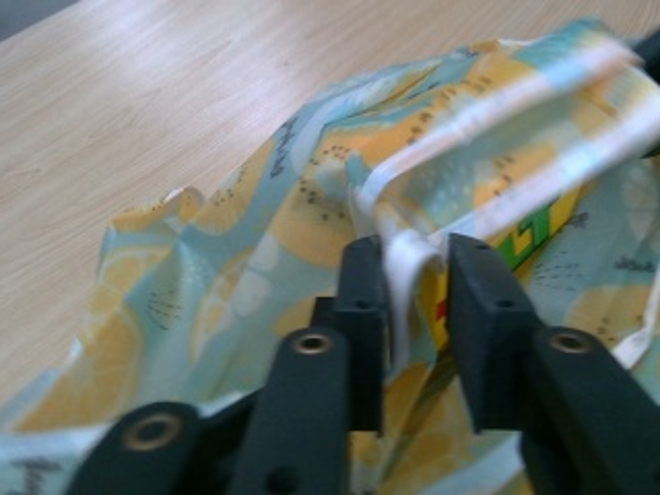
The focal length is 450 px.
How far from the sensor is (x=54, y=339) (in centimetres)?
23.2

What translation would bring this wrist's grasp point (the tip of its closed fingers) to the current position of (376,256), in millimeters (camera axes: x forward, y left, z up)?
(-20, 10, 6)

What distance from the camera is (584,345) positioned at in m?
0.062

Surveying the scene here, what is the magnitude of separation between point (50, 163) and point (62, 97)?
0.075 meters

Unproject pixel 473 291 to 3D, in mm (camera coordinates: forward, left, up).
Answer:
(76, -25, -8)

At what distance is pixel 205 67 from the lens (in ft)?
1.155

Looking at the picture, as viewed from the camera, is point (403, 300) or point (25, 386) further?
point (25, 386)

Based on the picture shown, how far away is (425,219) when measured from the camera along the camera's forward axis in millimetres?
113

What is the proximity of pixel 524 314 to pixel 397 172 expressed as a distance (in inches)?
1.84

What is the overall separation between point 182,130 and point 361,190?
0.240 meters

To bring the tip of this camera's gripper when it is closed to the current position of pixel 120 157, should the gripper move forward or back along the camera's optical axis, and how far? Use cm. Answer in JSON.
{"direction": "forward", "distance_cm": 19.2}

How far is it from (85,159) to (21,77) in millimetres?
138

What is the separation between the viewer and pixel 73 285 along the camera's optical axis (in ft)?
0.819

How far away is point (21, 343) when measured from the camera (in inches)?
9.21

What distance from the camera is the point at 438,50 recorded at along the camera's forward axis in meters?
0.323

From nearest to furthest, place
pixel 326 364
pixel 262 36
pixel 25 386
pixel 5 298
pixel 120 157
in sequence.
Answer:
pixel 326 364 → pixel 25 386 → pixel 5 298 → pixel 120 157 → pixel 262 36

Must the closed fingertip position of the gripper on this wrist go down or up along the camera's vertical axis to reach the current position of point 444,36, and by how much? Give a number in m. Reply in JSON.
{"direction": "up", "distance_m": 0.168}

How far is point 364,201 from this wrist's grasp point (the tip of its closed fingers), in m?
0.023

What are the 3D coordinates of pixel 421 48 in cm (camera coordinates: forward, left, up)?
(32.7, -6.9, 14.8)

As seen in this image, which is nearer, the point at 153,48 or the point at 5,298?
the point at 5,298

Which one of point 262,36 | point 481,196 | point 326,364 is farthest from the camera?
point 262,36

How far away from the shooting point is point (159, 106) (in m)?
0.331

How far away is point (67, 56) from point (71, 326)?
26.9 centimetres

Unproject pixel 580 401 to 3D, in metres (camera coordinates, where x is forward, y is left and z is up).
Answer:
(0.051, -0.030, -0.019)

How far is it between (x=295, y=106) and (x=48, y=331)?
19.6 centimetres

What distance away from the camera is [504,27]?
1.081 feet

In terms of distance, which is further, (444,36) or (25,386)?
(444,36)
